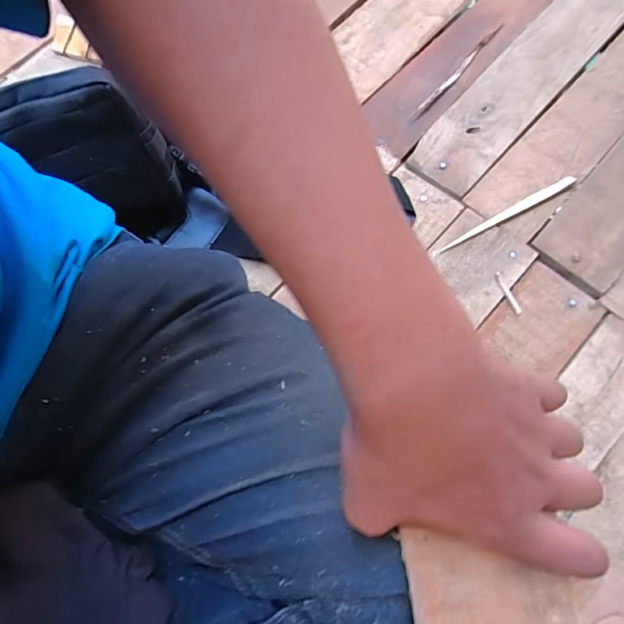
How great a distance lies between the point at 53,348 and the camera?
11.10 inches

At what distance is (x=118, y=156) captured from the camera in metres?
0.421

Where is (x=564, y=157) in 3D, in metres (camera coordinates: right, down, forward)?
(0.290, -0.178, 0.527)

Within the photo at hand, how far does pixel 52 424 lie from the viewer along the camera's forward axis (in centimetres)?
27.3

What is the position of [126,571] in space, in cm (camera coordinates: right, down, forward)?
(-9.5, 13.3, 23.5)

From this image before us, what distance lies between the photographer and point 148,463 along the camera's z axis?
0.821 ft

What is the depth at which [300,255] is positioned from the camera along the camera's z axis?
142 millimetres

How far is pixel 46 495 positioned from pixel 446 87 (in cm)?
57.6

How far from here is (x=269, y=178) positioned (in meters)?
0.137

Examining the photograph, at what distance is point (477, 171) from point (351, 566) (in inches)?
17.74

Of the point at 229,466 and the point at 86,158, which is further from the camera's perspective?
the point at 86,158

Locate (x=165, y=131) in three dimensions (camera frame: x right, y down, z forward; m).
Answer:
(-0.050, -0.061, 0.155)

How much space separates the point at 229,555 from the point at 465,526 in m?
0.116

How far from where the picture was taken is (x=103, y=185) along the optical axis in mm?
438

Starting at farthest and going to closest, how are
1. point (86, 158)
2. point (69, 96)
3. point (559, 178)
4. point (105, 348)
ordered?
1. point (559, 178)
2. point (86, 158)
3. point (69, 96)
4. point (105, 348)

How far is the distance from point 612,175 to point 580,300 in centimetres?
15.8

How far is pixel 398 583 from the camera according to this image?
20.5 centimetres

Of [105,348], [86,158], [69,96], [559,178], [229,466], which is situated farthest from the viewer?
[559,178]

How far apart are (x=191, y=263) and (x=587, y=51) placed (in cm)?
56.4

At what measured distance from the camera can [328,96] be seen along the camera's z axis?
0.465ft

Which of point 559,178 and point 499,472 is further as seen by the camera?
point 559,178

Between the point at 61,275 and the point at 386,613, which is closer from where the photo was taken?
the point at 386,613

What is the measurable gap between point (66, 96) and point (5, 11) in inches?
9.77
